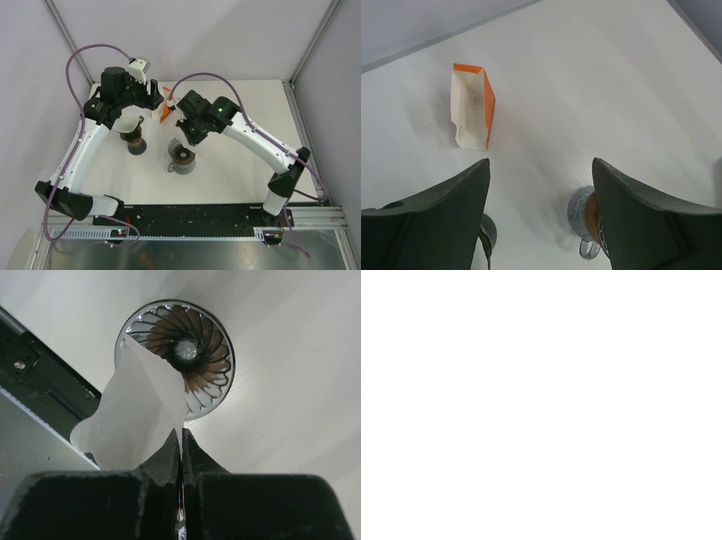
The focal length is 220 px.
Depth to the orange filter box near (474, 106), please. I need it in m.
~0.494 metres
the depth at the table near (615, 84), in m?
~0.563 metres
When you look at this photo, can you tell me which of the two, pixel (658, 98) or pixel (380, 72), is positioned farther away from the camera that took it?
Pixel (658, 98)
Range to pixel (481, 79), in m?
~0.404 metres
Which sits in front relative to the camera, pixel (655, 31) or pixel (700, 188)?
Pixel (700, 188)
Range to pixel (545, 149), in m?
~0.494 metres
